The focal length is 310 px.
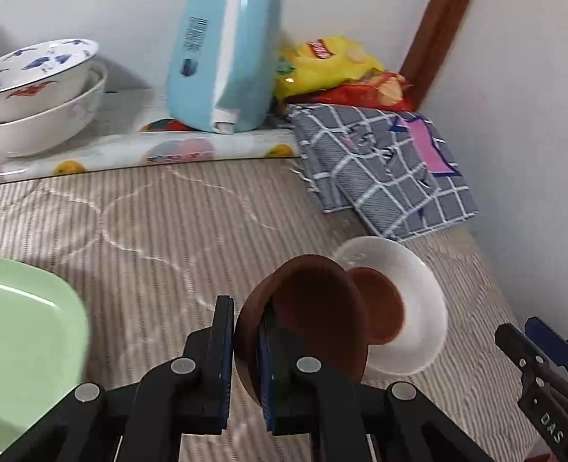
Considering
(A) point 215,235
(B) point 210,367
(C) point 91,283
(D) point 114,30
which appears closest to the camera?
(B) point 210,367

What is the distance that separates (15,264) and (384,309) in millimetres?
304

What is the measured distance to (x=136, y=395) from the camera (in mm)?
60

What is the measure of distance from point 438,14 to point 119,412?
71.7 cm

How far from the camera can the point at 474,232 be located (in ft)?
1.781

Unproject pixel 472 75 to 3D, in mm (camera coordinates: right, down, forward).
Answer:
(383, -296, 471)

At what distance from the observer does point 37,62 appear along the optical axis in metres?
0.279

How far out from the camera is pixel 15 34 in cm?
24.2

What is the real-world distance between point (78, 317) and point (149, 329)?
0.061 m

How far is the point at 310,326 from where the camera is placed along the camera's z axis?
0.139 m

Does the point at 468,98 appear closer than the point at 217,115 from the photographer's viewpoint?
No

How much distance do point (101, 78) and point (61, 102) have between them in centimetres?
6.5

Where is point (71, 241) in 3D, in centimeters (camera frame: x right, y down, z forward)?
(-19.4, 1.1, 23.7)

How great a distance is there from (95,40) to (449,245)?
1.929 feet

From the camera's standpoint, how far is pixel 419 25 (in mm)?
503

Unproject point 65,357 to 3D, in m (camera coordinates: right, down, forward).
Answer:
(-0.153, 0.094, 0.168)

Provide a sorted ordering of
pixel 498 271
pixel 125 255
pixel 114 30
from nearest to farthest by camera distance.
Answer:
1. pixel 125 255
2. pixel 114 30
3. pixel 498 271

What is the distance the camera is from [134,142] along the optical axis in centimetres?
29.9

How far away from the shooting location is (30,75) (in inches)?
10.96

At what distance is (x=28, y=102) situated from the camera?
0.208m

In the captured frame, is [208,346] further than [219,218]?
No

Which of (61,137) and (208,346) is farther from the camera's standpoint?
(61,137)

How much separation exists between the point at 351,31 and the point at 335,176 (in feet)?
1.151
